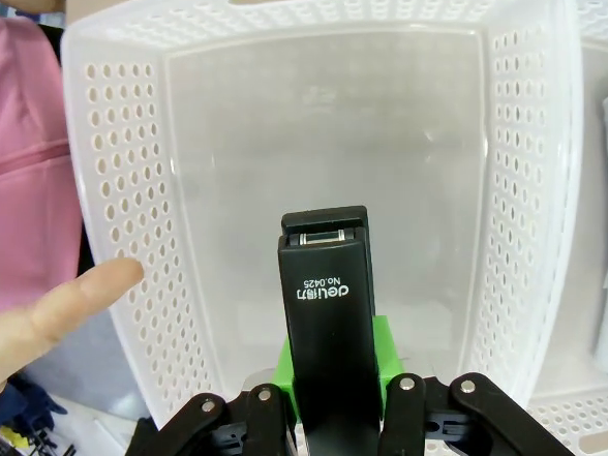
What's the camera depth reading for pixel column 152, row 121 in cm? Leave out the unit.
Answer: 19.9
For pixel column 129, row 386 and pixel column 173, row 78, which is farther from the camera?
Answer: pixel column 129, row 386
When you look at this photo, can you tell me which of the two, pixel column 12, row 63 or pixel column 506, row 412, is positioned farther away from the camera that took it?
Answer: pixel column 12, row 63
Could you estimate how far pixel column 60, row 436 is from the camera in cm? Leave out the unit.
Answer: 216.1
